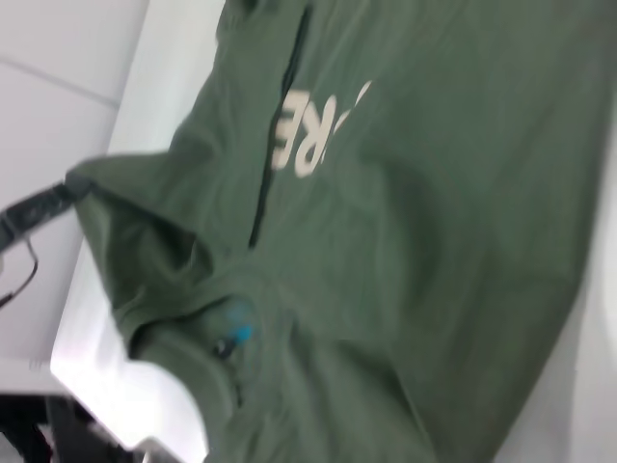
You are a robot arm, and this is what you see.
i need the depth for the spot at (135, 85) Close to 85.1 centimeters.
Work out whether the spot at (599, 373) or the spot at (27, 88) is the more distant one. Looks like the spot at (27, 88).
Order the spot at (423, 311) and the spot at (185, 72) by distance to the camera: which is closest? The spot at (423, 311) is closer to the camera.
